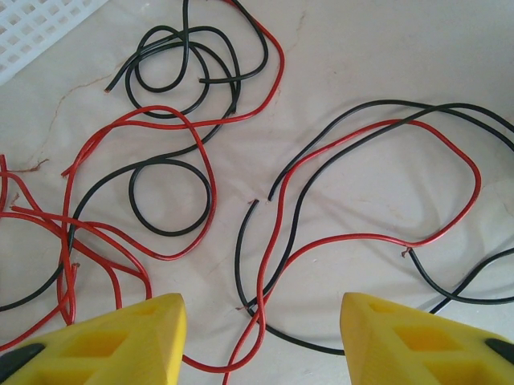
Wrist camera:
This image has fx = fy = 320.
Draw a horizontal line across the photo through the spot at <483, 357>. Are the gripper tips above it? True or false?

true

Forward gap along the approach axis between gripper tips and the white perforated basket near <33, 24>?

15.5 cm

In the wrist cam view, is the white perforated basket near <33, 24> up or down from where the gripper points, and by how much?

8.2 cm up

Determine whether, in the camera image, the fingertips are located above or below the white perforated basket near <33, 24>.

below

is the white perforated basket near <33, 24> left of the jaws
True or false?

true

